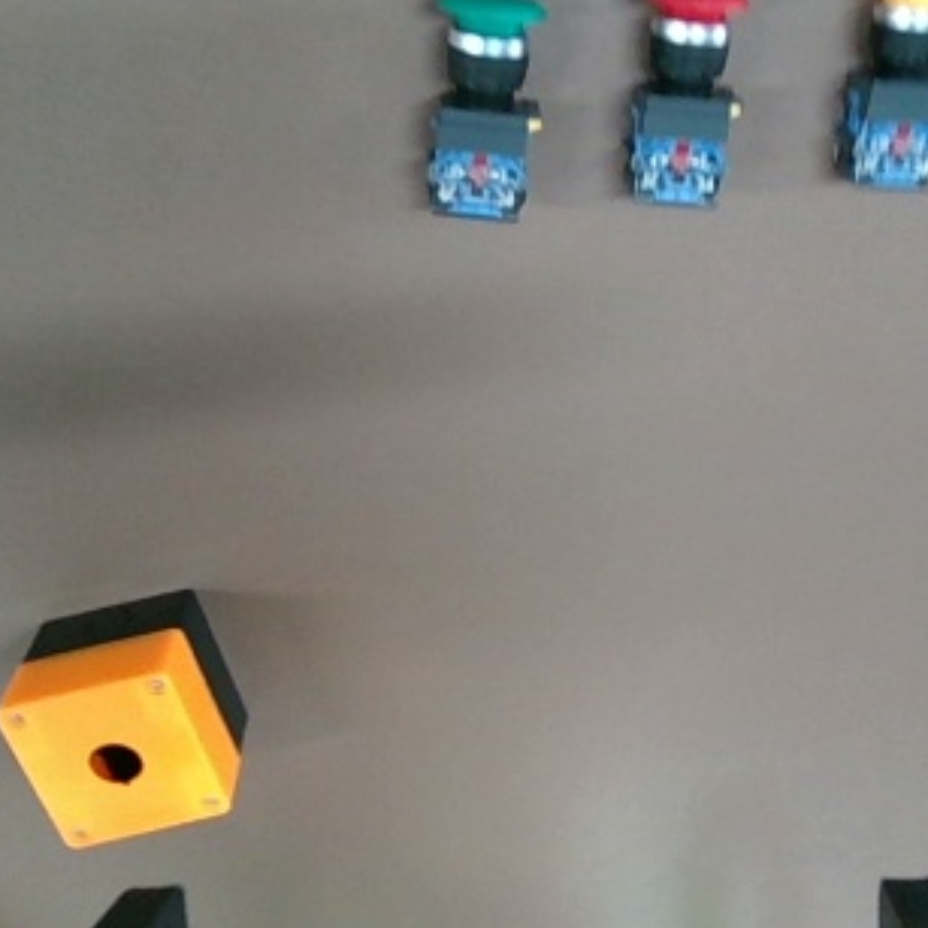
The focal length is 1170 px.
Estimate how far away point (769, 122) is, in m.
0.458
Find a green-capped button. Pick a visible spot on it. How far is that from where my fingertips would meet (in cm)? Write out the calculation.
Where the fingertips would meet: pixel (534, 902), depth ≈ 16.4 cm
Green-capped button: pixel (479, 10), depth ≈ 40.0 cm
Ahead = object depth − fingertip depth = 40.0 − 16.4 = 23.6 cm
Right of the fingertips ≈ -3.5 cm
Down from the fingertips ≈ -21.9 cm
Distance = √(ahead² + right² + down²) = √(23.6² + (-3.5)² + (-21.9)²) = 32.4 cm
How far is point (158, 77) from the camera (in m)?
0.422
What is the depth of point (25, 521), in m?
0.494
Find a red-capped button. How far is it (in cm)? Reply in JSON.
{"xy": [696, 1], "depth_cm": 40.6}
